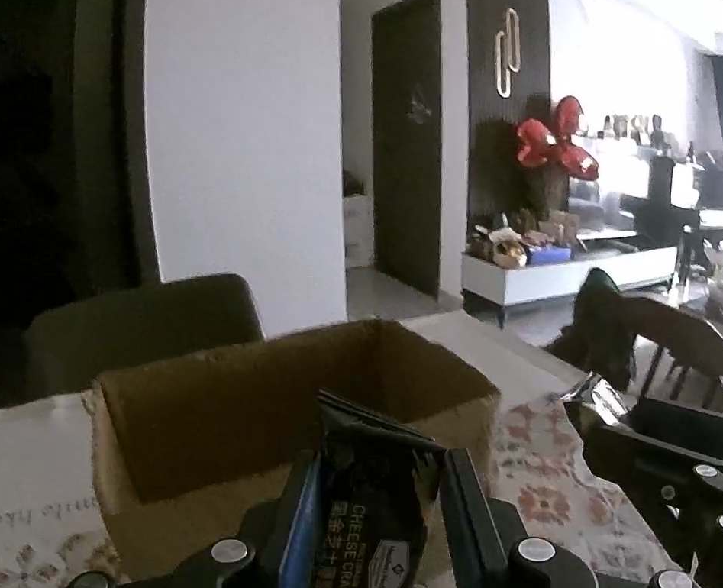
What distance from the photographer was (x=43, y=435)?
46.8 centimetres

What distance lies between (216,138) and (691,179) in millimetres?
3878

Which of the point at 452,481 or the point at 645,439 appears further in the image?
the point at 645,439

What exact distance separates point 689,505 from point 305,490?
0.356 feet

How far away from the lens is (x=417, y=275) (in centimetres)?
333.7

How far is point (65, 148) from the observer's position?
122.8 cm

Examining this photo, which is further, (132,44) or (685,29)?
(685,29)

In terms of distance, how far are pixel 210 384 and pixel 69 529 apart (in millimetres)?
214

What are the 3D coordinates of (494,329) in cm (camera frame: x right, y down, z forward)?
(21.5, 5.6, 74.0)

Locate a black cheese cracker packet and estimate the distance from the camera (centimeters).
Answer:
[368,559], 10.5 centimeters

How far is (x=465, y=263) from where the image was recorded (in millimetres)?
2681

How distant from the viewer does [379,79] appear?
11.110 feet

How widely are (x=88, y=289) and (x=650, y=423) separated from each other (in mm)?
1594

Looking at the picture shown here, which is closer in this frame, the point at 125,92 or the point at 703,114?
the point at 125,92

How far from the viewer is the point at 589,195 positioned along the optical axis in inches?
116.64

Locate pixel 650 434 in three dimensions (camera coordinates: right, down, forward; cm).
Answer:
(11.2, 5.2, 15.0)

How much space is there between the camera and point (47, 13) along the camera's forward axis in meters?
1.064

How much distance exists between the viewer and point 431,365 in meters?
0.333

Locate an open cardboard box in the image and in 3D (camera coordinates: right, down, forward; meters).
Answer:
[204,437], at (-0.122, 0.107, 0.334)
